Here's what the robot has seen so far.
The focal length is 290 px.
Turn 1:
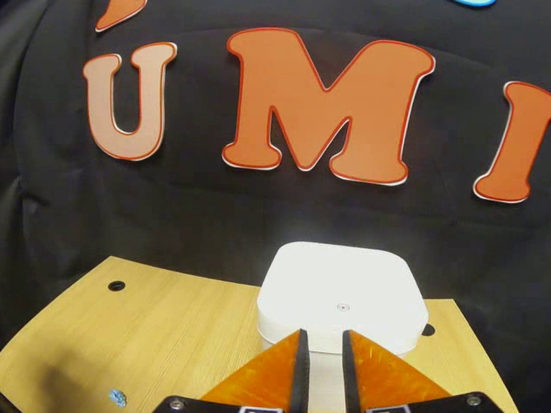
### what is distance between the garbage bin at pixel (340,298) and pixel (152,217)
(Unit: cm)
56.8 centimeters

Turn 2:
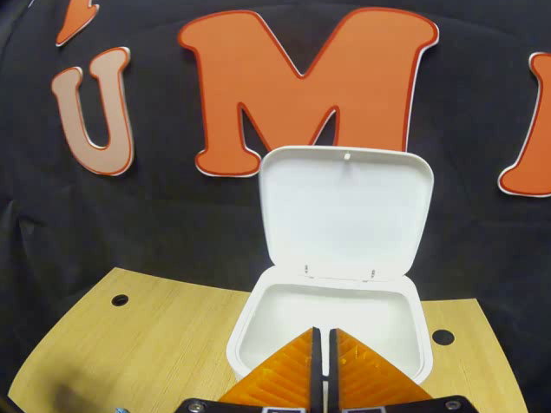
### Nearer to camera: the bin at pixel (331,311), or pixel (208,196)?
the bin at pixel (331,311)

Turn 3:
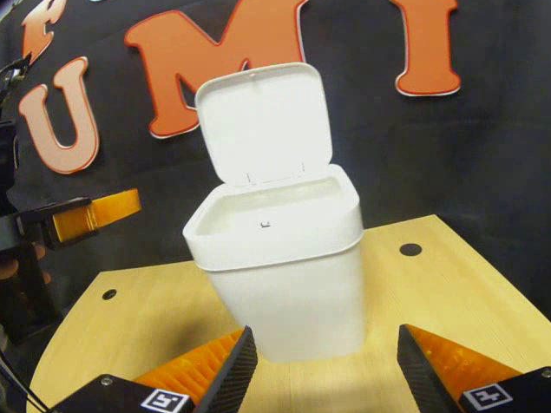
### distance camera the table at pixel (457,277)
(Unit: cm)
46.4 centimeters

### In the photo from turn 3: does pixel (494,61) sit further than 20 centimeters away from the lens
yes

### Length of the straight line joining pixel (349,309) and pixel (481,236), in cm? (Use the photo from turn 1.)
46.4 centimeters

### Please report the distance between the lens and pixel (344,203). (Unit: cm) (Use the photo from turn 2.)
31.3 centimeters

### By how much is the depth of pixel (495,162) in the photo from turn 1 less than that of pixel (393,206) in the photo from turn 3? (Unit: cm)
24.5 centimeters

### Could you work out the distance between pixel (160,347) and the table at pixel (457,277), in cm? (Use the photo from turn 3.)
63.8 centimeters

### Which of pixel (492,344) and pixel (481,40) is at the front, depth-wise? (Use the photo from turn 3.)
pixel (492,344)

